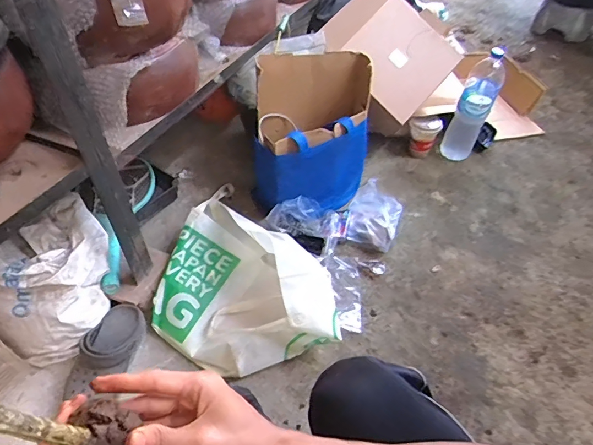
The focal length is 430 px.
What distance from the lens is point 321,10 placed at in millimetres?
1512

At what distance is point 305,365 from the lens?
0.88 m

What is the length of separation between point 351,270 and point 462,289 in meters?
0.26

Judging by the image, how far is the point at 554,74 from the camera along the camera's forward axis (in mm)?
1609

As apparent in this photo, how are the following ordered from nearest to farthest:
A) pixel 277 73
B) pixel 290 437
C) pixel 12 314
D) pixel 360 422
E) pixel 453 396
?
1. pixel 290 437
2. pixel 360 422
3. pixel 12 314
4. pixel 453 396
5. pixel 277 73

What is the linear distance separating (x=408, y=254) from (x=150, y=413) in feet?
2.75

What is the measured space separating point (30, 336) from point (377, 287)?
2.390 ft

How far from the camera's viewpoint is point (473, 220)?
1.18 m

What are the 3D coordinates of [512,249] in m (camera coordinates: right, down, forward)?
(0.538, 0.067, 1.101)

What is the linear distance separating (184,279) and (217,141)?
612 millimetres

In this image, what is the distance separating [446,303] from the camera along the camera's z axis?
3.260 ft

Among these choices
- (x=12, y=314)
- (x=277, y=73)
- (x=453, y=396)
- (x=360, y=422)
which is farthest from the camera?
(x=277, y=73)

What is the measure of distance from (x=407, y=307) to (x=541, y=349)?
274 millimetres

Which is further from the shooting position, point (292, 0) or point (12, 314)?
point (292, 0)

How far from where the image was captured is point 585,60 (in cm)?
164.0

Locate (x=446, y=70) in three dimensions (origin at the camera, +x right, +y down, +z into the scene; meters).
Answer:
(0.412, -0.418, 1.206)

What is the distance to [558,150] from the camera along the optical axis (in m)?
1.44

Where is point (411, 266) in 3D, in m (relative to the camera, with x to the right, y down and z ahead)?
(0.277, 0.106, 1.054)

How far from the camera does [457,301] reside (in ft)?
3.27

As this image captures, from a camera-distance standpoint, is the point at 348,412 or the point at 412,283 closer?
the point at 348,412

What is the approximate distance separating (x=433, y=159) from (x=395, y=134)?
0.505 ft

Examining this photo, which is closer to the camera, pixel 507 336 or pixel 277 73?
pixel 507 336

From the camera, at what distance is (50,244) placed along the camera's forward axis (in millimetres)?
828
